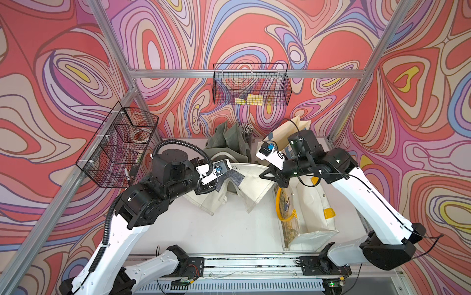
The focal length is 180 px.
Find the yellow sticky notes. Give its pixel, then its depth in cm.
(253, 99), 93.7 cm
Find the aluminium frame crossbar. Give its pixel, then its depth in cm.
(216, 74), 89.6 cm
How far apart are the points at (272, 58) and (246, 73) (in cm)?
14.8
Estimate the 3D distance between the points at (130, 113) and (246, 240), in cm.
87.7
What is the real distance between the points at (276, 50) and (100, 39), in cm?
76.4
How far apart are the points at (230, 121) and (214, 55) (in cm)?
40.5
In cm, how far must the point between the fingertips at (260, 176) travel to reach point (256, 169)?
3.4
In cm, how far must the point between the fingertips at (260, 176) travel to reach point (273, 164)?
10.6
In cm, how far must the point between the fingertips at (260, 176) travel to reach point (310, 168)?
21.0
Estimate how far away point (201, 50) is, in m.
0.856
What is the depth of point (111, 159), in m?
0.748
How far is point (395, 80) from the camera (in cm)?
75.6
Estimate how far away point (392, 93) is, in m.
0.775
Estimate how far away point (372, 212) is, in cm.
41.3
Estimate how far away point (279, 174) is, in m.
0.545
